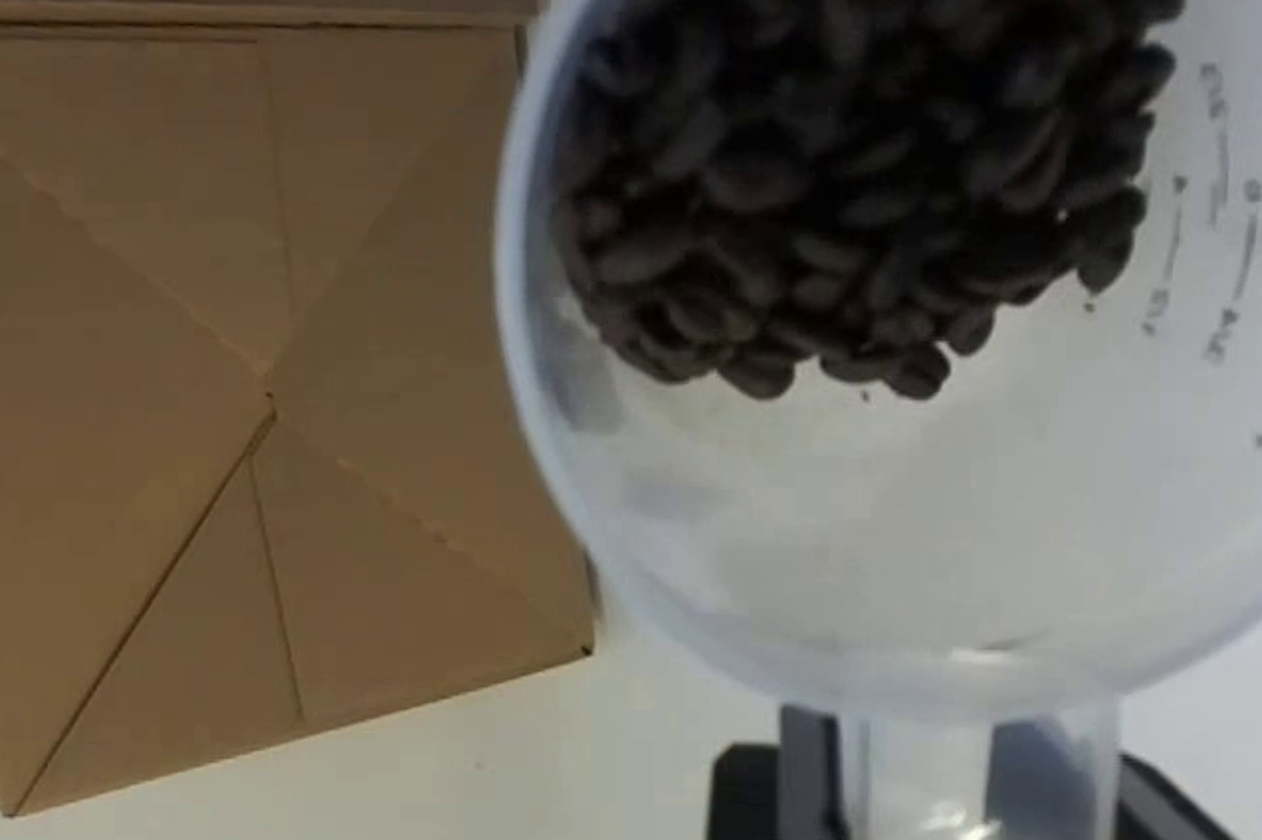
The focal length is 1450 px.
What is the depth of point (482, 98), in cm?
123.0
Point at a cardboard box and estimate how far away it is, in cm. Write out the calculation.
Position in the image: (234, 553)
Opposite edges: (155, 32), (253, 748)
Size in the image = √((253 − 155)² + (748 − 32)²) = 723 px
True size ≈ 55.9 cm
Depth = focal length × true size ÷ size in the image = 1450 × 55.9 ÷ 723 = 112.1 cm
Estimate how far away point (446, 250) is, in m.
1.240
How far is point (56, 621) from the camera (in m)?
1.111
